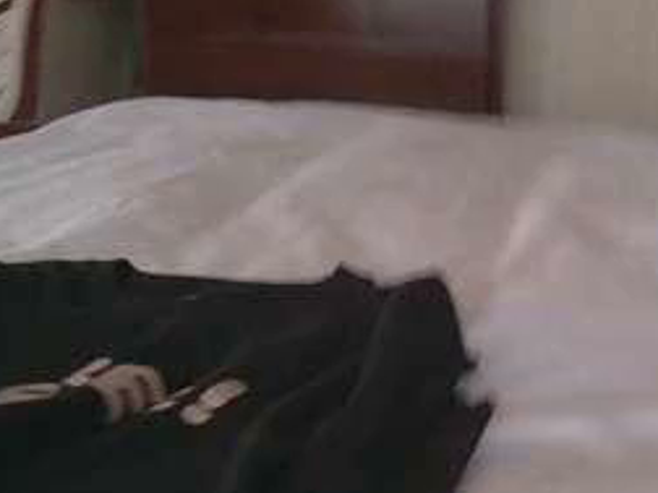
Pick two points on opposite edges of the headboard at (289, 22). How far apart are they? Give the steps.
Physical size ≈ 110.1 cm
Edges: (141, 14), (501, 35)
Apparent size = √((501 - 141)² + (35 - 14)²) = 361 px
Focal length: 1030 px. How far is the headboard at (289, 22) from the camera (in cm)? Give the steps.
Depth = focal length · physical size / apparent size = 1030 · 110.1 / 361 = 314.1 cm
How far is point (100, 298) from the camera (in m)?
0.719
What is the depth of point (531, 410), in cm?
58.3
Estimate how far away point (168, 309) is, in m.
0.709
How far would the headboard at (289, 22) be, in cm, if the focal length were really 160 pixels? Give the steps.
Depth = focal length · physical size / apparent size = 160 · 110.1 / 361 = 48.8 cm
